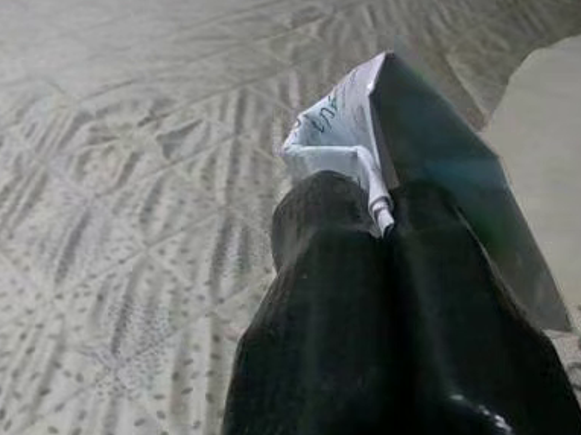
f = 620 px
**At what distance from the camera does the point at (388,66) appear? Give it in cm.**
10.9 cm

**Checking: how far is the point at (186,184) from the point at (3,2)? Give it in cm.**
59.2 cm

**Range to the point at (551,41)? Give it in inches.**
38.9 in

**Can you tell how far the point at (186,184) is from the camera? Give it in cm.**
68.3 cm

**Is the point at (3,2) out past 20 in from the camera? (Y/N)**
Y

